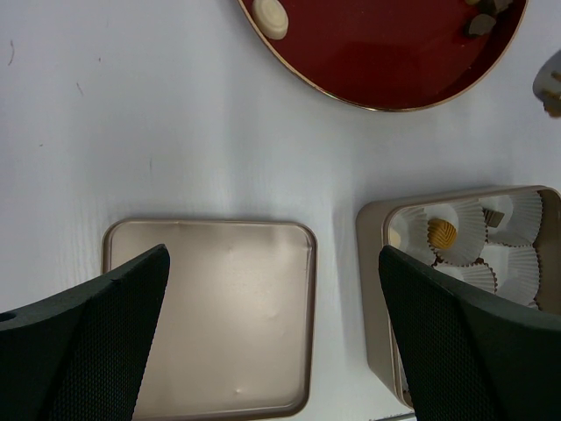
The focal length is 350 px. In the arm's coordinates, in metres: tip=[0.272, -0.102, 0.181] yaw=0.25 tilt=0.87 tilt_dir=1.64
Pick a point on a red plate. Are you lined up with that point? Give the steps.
Red plate: at (377, 54)
Spot straight below the gripper: (238, 227)
Gap right in the picture: about 0.131 m
Gap up in the picture: about 0.163 m
Picture right, in the arm's axes = (cos(yaw), sin(yaw)) = (cos(0.25), sin(0.25)) = (0.969, 0.247)
Picture up, in the arm's axes = (-sin(yaw), cos(yaw)) = (-0.247, 0.969)
Move = gap right * picture right + gap up * picture up = 0.131 * (0.969, 0.247) + 0.163 * (-0.247, 0.969) = (0.087, 0.190) m
New position = tip + move = (0.272, -0.102) + (0.087, 0.190) = (0.359, 0.088) m
Length of the move = sqrt(0.087^2 + 0.190^2) = 0.209 m
Lined up (within 0.02 m)? 0.209 >= 0.02, so no
